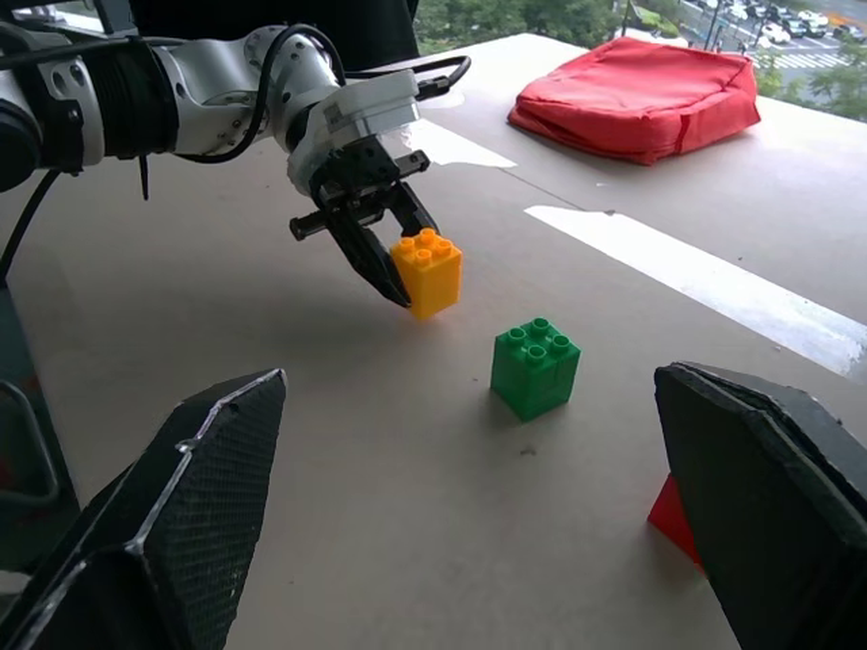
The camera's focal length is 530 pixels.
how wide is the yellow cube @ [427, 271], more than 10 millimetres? Yes.
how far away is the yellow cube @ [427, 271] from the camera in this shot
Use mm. 295 millimetres.
